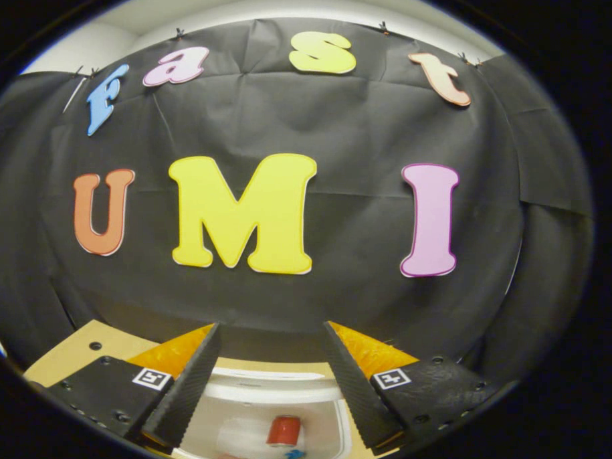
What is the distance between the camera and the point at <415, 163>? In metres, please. Somewhere near 0.444 m.
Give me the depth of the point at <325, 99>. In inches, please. It's about 17.1 in away.
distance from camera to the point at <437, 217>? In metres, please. 0.442 m, roughly.
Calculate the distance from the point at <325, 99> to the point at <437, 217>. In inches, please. approx 16.4 in
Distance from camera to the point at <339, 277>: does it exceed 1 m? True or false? false
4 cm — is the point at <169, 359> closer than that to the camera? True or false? false
